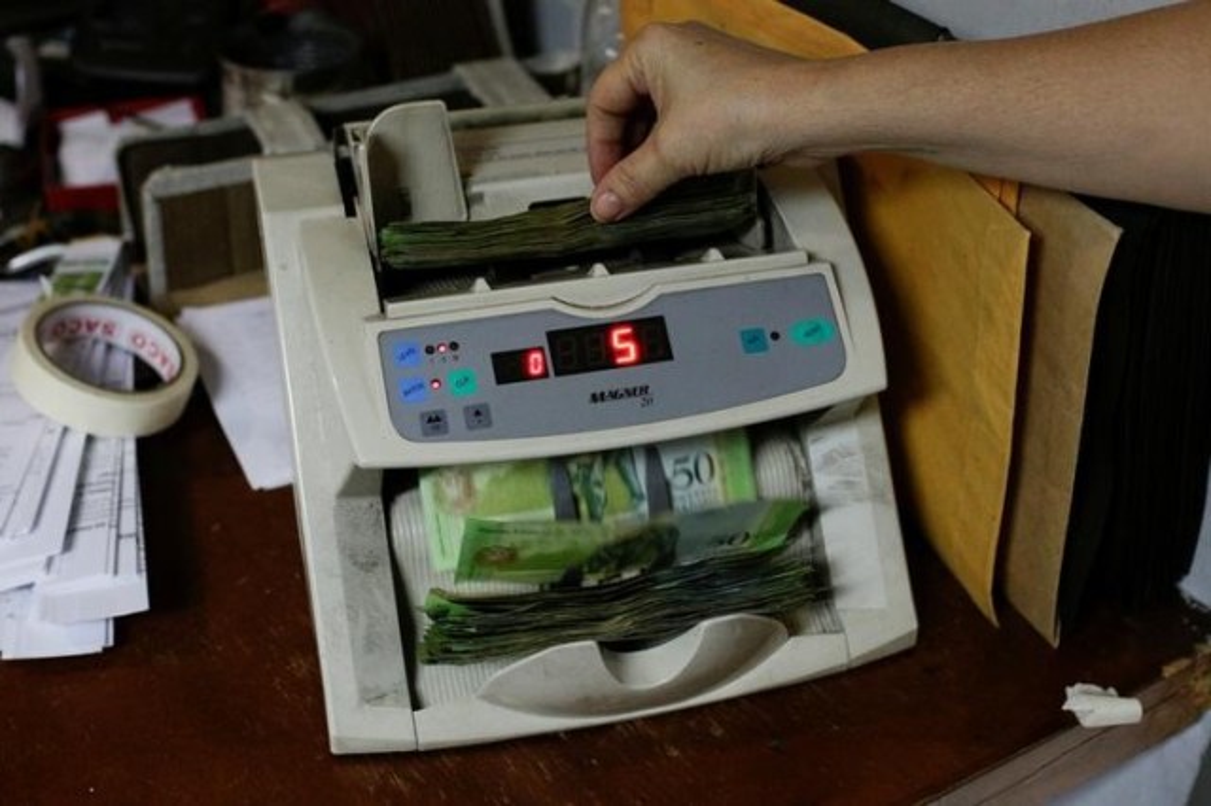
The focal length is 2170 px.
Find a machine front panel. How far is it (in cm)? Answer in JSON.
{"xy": [614, 364], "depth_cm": 87.5}
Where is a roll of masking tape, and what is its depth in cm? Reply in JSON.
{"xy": [91, 396], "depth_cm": 100.4}
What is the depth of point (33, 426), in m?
1.018
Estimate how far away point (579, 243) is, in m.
0.912
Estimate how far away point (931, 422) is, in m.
0.968
